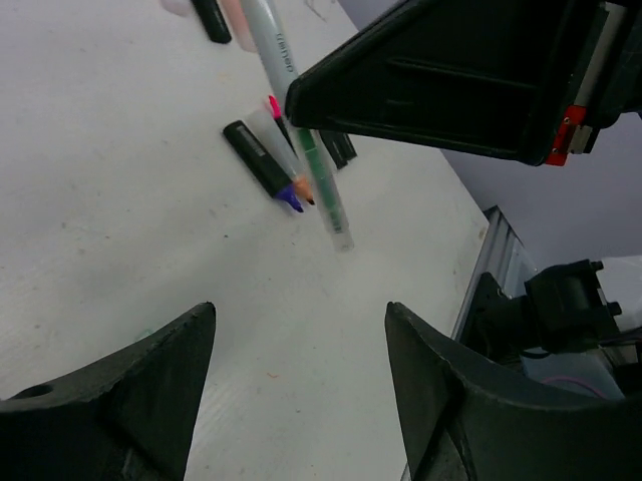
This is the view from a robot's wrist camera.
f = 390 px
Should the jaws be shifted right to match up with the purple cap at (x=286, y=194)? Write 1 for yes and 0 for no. 0
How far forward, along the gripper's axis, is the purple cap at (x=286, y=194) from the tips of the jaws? Approximately 18.7 cm
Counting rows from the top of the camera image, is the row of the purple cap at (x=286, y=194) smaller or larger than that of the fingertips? Smaller
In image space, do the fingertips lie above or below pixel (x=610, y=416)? Above
